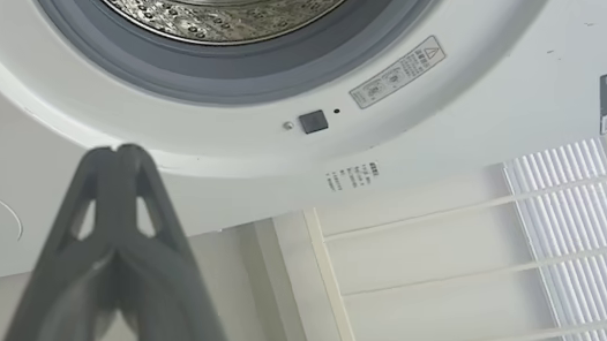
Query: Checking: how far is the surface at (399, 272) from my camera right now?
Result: approximately 2.12 metres
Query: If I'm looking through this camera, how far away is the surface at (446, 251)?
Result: approximately 2.08 metres
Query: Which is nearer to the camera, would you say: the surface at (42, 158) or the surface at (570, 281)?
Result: the surface at (42, 158)
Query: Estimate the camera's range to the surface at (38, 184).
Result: approximately 0.56 metres
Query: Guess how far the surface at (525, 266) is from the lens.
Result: approximately 1.99 metres
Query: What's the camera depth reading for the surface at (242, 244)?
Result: approximately 1.96 metres
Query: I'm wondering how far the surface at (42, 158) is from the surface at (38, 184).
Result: approximately 0.04 metres
